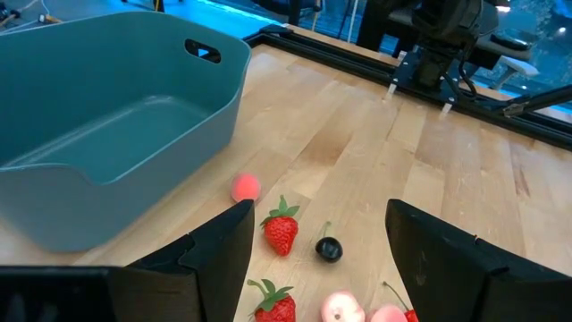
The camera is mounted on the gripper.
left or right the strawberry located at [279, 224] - left
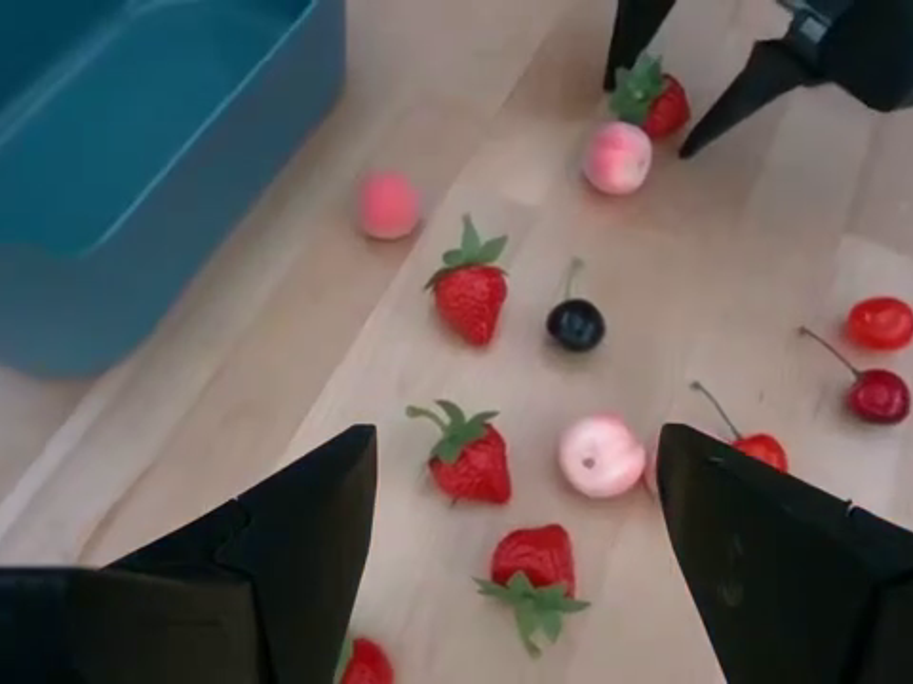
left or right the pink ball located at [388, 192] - left
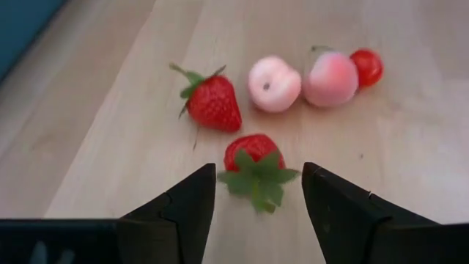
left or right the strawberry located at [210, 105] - left
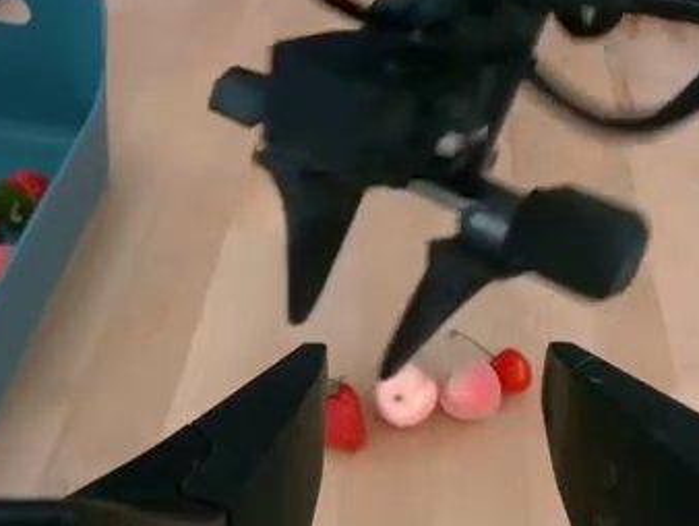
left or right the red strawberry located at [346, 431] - left
